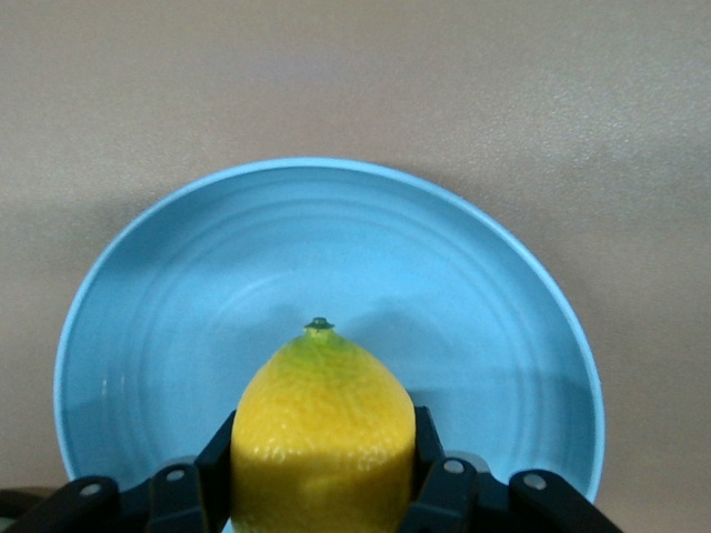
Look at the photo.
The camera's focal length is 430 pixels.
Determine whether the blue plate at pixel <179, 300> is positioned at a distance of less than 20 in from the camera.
yep
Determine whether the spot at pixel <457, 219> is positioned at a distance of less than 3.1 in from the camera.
nope
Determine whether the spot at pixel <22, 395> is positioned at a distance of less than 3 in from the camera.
nope
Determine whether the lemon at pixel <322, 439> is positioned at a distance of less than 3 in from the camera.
nope
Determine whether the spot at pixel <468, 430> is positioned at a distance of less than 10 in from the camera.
yep
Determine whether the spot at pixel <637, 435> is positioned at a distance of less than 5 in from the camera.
nope
